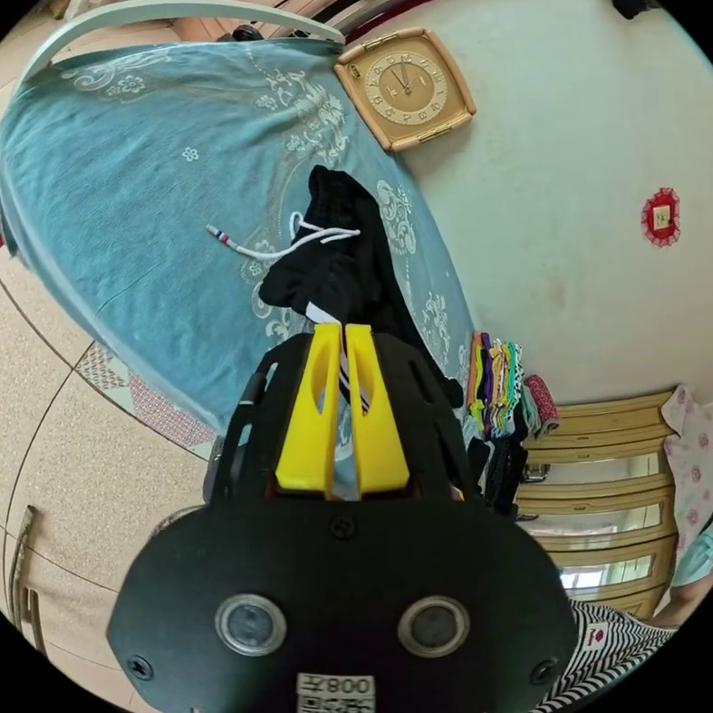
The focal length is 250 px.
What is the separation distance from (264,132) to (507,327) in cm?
142.7

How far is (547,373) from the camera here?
4.870ft

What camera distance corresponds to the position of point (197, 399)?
26.3 centimetres

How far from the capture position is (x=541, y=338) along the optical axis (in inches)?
49.87

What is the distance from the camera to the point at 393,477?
0.065 m

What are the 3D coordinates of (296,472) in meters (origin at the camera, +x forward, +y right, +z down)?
(0.064, -0.016, 0.032)

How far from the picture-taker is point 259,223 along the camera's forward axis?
0.311 meters

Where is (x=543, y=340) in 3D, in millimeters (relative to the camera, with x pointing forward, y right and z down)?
(1272, 1097, -72)

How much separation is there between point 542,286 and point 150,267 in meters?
1.398

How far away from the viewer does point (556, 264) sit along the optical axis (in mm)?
899

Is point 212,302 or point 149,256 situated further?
point 212,302

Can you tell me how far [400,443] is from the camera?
0.240 feet

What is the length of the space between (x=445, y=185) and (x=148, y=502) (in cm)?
151.7

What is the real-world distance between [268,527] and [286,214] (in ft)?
1.349

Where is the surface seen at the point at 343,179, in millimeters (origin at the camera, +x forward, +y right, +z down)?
(421, -21, -342)

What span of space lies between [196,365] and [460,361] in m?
1.056

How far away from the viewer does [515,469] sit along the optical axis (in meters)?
1.173

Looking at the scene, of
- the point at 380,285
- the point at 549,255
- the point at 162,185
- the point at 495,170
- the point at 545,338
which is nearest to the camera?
the point at 162,185

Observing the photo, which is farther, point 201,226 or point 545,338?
point 545,338

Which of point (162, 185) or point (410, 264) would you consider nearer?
point (162, 185)

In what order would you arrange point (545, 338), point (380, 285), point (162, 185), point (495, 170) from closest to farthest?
point (162, 185), point (380, 285), point (495, 170), point (545, 338)

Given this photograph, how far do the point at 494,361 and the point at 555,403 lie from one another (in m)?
1.167

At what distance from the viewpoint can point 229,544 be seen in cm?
4.4
